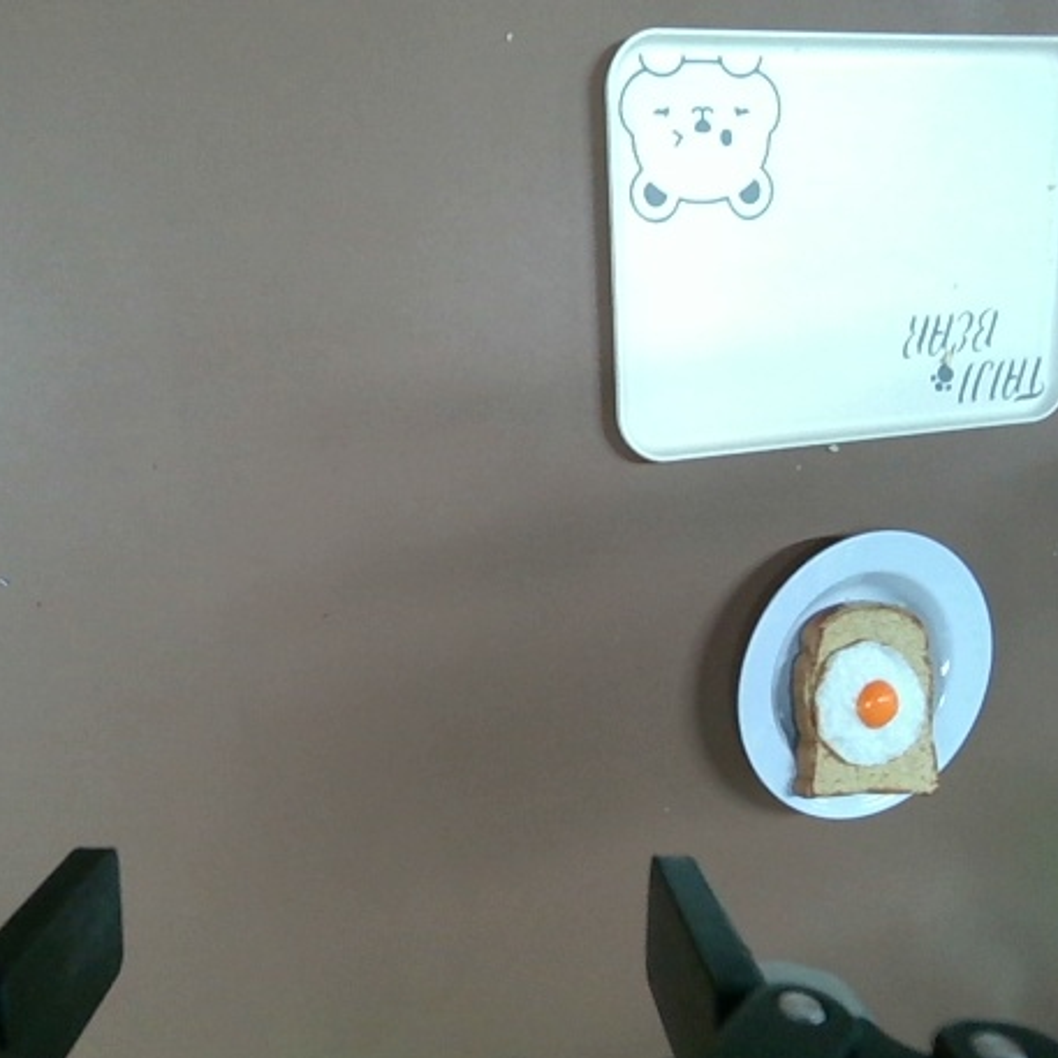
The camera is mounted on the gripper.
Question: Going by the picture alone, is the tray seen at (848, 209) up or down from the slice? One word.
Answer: up

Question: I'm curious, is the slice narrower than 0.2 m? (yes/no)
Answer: yes

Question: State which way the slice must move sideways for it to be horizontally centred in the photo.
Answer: left

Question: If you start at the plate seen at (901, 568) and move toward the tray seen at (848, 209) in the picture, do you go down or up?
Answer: up

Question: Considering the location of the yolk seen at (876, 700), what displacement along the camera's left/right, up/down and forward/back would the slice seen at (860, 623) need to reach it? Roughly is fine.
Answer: 0.02 m right / 0.06 m down / 0.01 m forward

